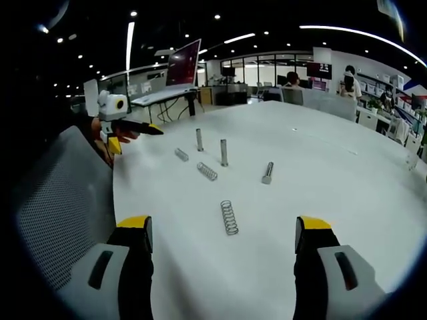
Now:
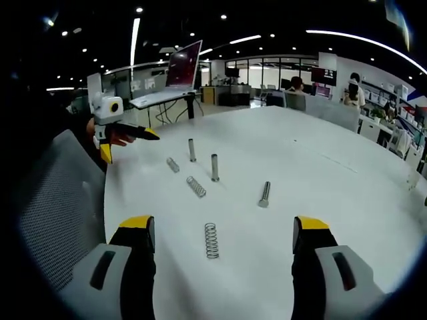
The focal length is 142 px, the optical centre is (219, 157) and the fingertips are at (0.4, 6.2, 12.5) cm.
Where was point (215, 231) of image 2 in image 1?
[231, 208]
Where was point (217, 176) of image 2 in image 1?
[226, 161]
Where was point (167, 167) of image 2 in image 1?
[176, 157]
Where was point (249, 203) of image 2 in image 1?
[255, 181]
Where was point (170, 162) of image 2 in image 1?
[178, 152]
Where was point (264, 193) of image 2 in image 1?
[267, 171]
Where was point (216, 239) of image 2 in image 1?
[233, 215]
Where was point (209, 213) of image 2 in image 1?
[221, 193]
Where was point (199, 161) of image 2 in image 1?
[207, 151]
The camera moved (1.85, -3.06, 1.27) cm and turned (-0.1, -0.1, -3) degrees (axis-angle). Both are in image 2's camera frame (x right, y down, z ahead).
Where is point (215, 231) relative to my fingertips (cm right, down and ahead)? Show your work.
In image 1: (231, 208)
Lens distortion: too large to triangulate
Depth by eye ~ 18.4 cm
Right of the camera ~ -0.6 cm
Down from the camera ~ 10.8 cm
Offset = (right, down, depth) - fingertips = (-0.6, 10.8, 18.4) - (0.4, 6.2, 12.5) = (-1.0, 4.6, 5.9) cm
Would the fingertips close on that exact spot? no
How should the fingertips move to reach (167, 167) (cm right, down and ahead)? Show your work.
In image 1: (176, 157)
Lens distortion: too large to triangulate
Depth by eye ~ 33.1 cm
Right of the camera ~ -12.7 cm
Down from the camera ~ 2.5 cm
Offset = (right, down, depth) - fingertips = (-12.7, 2.5, 33.1) - (0.4, 6.2, 12.5) = (-13.1, -3.7, 20.6) cm
Would the fingertips close on that exact spot? no
